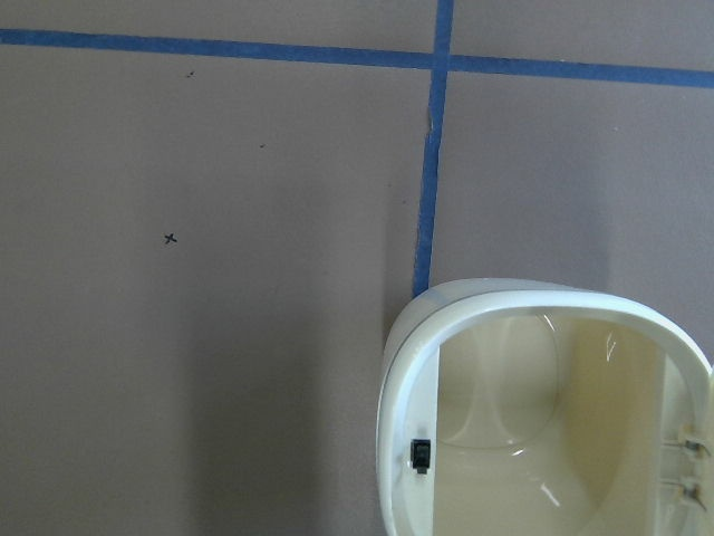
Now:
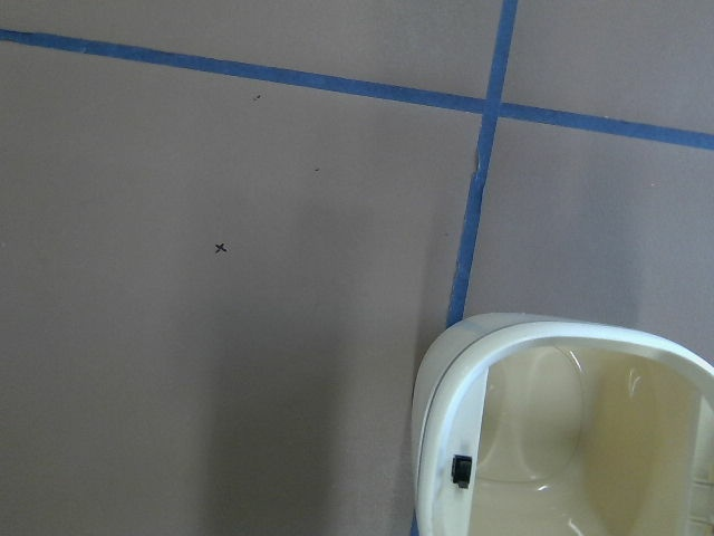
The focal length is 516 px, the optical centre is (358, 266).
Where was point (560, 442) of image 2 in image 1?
[537, 404]
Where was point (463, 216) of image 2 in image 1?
[420, 181]
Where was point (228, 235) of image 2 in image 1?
[176, 224]
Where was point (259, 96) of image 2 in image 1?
[192, 72]
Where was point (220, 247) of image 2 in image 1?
[169, 237]
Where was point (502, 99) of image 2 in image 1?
[451, 52]
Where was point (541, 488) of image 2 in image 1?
[517, 453]
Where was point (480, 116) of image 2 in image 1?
[429, 72]
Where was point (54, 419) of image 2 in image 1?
[22, 429]
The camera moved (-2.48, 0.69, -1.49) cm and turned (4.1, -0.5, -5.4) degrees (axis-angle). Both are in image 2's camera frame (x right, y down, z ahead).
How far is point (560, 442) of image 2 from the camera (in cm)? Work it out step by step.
Same point in image 1: (537, 404)
Lens distortion: small
Corrected for the turn = (537, 404) rotated by (-4.1, 0.5, 5.4) degrees = (530, 462)
Disparity in x = 530 − 560 = -30 px
Pixels from centre = 530 − 358 = 172 px
Depth = (focal length × move right − pixels from centre × move ahead) ÷ disparity = (516 × (-2.48) − 172 × (-1.49)) ÷ (-30) = (-1279.68 − (-256.28)) ÷ (-30) = -1023.4 ÷ (-30) = 34.1 cm
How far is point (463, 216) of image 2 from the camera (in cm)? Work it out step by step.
Same point in image 1: (420, 181)
Lens distortion: small
Corrected for the turn = (420, 181) rotated by (-4.1, 0.5, 5.4) degrees = (430, 225)
Disparity in x = 430 − 463 = -33 px
Pixels from centre = 430 − 358 = 72 px
Depth = (focal length × move right − pixels from centre × move ahead) ÷ disparity = (516 × (-2.48) − 72 × (-1.49)) ÷ (-33) = (-1279.68 − (-107.28)) ÷ (-33) = -1172.4 ÷ (-33) = 35.5 cm
